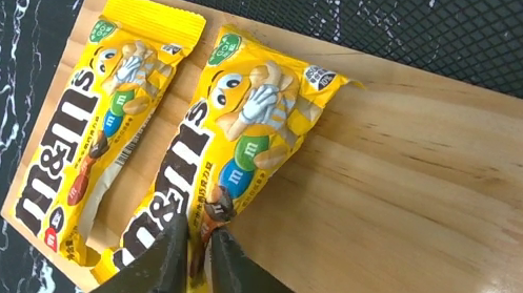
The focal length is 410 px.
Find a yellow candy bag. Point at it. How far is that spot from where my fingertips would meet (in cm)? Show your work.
Where the fingertips would meet: pixel (196, 233), depth ≈ 14.9 cm
Yellow candy bag: pixel (141, 38), depth ≈ 18.9 cm
Forward = object depth - fingertip depth = 18.9 - 14.9 = 4.0 cm
Right of the fingertips ≈ -2.6 cm
Down from the fingertips ≈ -8.5 cm
Total distance = √(forward² + right² + down²) = √(4.0² + (-2.6)² + (-8.5)²) = 9.7 cm
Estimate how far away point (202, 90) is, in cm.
15.8
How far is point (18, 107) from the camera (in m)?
0.520
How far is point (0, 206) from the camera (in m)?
0.520
